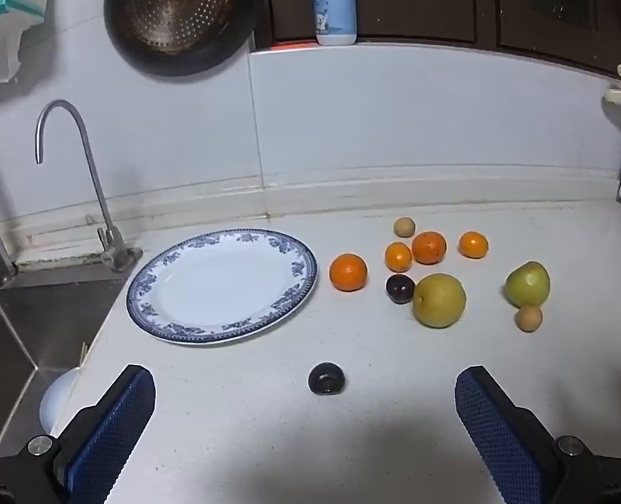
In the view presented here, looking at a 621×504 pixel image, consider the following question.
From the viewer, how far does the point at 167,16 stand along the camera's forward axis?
0.367 m

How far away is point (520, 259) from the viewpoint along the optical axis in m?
0.409

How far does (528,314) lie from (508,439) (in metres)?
0.280

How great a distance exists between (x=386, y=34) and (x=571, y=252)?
0.424 meters

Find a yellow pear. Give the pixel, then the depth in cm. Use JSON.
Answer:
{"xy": [438, 300], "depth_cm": 30.6}

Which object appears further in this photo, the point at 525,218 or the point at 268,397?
the point at 525,218

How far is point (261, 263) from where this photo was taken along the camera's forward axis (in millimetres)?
433

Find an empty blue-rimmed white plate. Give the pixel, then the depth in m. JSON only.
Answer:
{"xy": [220, 285], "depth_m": 0.400}

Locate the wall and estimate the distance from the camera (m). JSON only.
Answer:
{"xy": [180, 114], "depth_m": 0.478}

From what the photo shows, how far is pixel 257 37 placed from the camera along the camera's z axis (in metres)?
0.483

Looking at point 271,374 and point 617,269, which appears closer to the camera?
point 271,374

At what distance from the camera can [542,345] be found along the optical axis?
28.5cm

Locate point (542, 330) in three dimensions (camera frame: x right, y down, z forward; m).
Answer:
(0.229, 0.076, 0.302)

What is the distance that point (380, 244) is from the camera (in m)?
0.462

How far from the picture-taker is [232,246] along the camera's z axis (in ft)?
1.538

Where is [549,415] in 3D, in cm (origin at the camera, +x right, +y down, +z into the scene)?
(18.9, 12.6, 22.1)

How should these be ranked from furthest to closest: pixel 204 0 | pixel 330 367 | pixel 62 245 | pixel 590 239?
pixel 62 245, pixel 590 239, pixel 204 0, pixel 330 367

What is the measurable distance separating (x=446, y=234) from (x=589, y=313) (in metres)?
0.221

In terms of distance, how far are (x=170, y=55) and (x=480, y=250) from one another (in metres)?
0.463

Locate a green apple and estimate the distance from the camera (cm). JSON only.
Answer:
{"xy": [527, 284], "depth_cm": 31.1}

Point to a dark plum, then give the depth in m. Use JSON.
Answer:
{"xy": [400, 288], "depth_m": 0.350}

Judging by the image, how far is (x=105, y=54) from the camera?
0.415 meters
